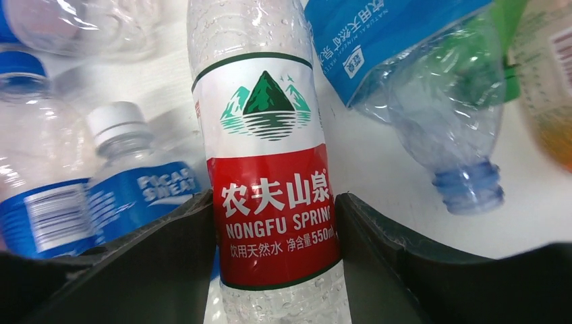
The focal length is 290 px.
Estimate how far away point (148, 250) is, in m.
0.073
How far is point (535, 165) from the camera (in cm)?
17.5
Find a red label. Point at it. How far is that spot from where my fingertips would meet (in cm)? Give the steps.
Where the fingertips would meet: at (278, 197), depth ≈ 14.9 cm
Red label: at (278, 244), depth ≈ 10.8 cm
Ahead = object depth − fingertip depth = 10.8 − 14.9 = -4.1 cm
Right of the fingertips ≈ 0.1 cm
Down from the fingertips ≈ 1.2 cm
Total distance = √(ahead² + right² + down²) = √((-4.1)² + 0.1² + 1.2²) = 4.3 cm
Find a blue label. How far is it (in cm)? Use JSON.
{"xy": [141, 194], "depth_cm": 14.6}
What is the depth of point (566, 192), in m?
0.172
